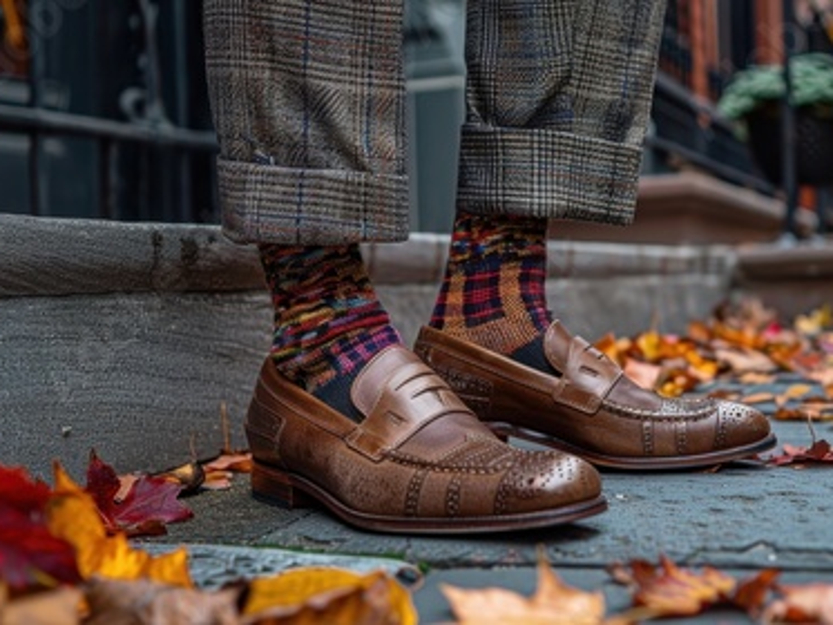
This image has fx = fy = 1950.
Query: How much length does the brown leather loafer near [407, 458] have in meters? Roughly is fine.
Result: 0.3 meters
Query: Tell me the distance from the viewpoint to the shoe sole near [307, 492]. Give it in meters. Roughly is fine.
Result: 1.5 meters
Query: How far is the shoe sole near [307, 492] from the brown leather loafer near [407, 458] in meters? Roughly is fine.
Result: 0.1 meters
Query: Does the brown leather loafer near [407, 458] measure less than 0.2 meters from side to side? Yes or no?
Result: yes
Query: Is the breadth of the patterned sock near [324, 320] smaller than 0.03 meters? Yes or no?
Result: no
